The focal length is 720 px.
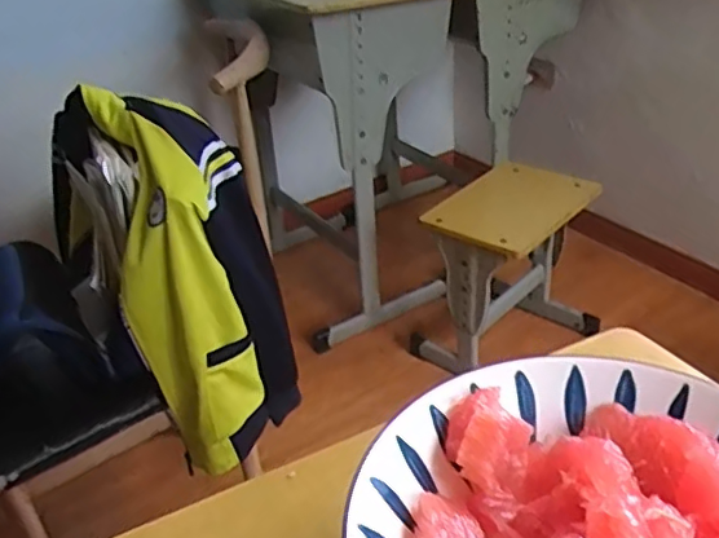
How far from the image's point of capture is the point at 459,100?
2162mm

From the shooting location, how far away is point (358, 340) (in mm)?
1671

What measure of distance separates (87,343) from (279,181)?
3.518ft

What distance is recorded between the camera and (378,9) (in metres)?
1.331

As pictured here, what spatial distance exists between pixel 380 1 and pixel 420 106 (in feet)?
2.342

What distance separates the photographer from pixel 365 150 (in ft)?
4.779

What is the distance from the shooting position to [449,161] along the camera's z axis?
227.2 centimetres

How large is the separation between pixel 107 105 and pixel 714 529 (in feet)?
2.827

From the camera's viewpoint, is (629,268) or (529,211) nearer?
(529,211)

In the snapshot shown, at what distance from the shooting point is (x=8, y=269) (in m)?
1.059

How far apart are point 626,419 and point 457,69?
182.8 centimetres

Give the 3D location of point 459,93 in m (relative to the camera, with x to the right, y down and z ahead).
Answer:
(0.298, -0.522, 2.150)

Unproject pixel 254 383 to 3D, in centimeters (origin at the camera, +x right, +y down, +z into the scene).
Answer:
(-14.5, 15.8, 99.7)

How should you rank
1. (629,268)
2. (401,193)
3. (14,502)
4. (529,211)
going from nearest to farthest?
(14,502), (529,211), (629,268), (401,193)

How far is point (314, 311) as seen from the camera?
72.21 inches

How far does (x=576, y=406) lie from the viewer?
353 millimetres

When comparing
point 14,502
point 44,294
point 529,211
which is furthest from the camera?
point 529,211

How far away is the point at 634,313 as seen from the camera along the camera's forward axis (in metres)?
1.744

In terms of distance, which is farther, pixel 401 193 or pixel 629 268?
pixel 401 193

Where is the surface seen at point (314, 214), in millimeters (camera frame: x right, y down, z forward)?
(-124, -153, 2015)

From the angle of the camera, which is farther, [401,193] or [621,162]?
[401,193]

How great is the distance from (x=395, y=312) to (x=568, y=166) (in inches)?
26.24

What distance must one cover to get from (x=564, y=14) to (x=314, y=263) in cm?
82.6
